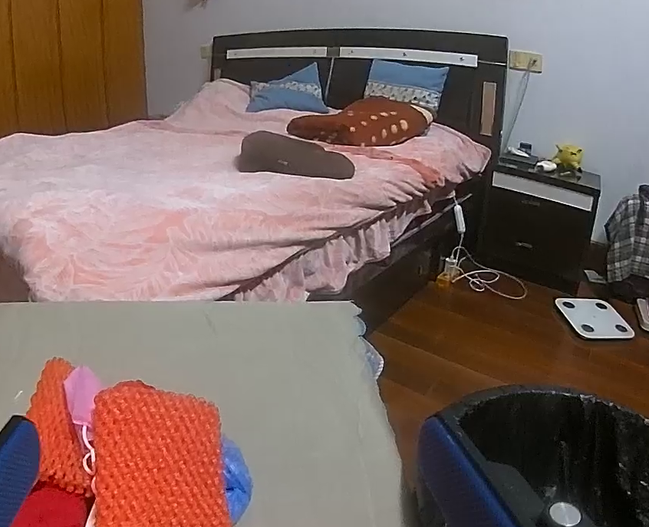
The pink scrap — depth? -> That's 29.5 centimeters.
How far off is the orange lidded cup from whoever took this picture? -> I can't see the orange lidded cup here.
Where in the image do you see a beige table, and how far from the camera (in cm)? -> (153, 343), 52.1 centimeters
